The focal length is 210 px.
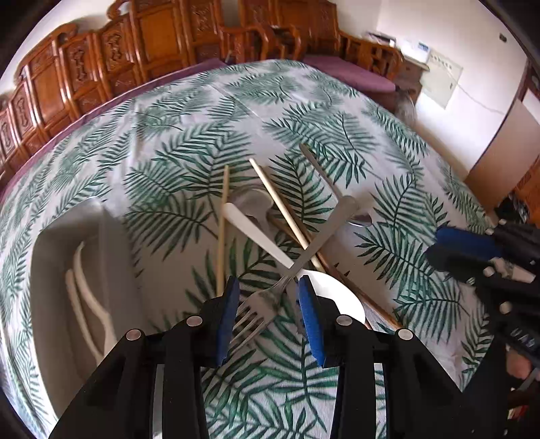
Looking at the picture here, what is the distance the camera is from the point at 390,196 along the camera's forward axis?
220 mm

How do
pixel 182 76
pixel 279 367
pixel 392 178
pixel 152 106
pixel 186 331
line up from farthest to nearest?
pixel 182 76 > pixel 152 106 > pixel 392 178 > pixel 279 367 > pixel 186 331

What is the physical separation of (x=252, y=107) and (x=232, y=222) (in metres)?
0.24

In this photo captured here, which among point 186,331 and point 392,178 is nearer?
point 186,331

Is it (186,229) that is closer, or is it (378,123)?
(186,229)

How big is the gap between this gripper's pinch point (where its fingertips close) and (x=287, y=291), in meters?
0.04

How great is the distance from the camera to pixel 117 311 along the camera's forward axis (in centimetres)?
10.4

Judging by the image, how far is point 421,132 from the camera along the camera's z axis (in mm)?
1247

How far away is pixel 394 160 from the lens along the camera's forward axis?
258 millimetres

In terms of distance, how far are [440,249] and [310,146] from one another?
20.7 cm

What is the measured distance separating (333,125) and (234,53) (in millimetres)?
819

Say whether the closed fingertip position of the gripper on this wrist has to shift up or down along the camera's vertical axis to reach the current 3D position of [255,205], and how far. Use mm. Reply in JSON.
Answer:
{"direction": "up", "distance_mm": 59}

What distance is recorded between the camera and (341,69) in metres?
0.75

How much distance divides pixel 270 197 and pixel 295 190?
1.08 inches

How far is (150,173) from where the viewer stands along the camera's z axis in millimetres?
227

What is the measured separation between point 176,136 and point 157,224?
15.4 centimetres

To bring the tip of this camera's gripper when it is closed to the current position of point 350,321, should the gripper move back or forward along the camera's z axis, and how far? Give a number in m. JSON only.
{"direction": "back", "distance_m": 0.054}

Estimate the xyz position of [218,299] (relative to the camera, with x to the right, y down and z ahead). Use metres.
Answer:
(-0.025, 0.034, 0.097)

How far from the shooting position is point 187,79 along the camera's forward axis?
1.323 feet

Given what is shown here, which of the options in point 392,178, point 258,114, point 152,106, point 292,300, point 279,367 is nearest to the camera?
point 279,367

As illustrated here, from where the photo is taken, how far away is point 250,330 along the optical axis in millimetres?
147

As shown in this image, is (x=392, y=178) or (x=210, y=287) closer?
(x=210, y=287)

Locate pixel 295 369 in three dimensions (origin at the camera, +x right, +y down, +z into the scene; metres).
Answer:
(0.019, 0.106, 0.131)

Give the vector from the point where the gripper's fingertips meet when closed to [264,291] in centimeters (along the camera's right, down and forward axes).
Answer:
(-0.4, 1.5, 3.3)

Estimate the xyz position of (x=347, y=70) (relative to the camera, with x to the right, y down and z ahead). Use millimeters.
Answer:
(385, -792, 756)

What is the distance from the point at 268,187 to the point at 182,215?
0.295 feet

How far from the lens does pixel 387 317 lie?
0.15 meters
